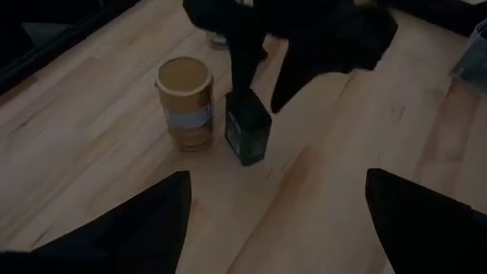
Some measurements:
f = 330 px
### Taking depth into account, what's the distance between the spot at x=375, y=37 and the tin at x=248, y=129?
16.4 centimetres.

### Which of the tin at x=248, y=129 and the spot at x=395, y=60 is at the greater distance from the camera?
The spot at x=395, y=60.

### Quick one: the spot at x=132, y=91 or the spot at x=109, y=22, which is farther out from the camera?
The spot at x=109, y=22.

